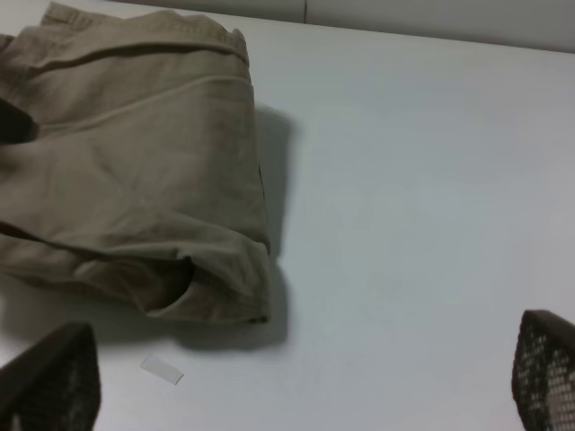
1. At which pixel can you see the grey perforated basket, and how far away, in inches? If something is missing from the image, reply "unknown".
unknown
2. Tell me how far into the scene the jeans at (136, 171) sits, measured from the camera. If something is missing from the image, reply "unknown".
Roughly 15.2 inches from the viewpoint.
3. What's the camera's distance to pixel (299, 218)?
Depth: 18.3 inches.
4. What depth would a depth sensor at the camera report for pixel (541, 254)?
The depth is 17.5 inches.
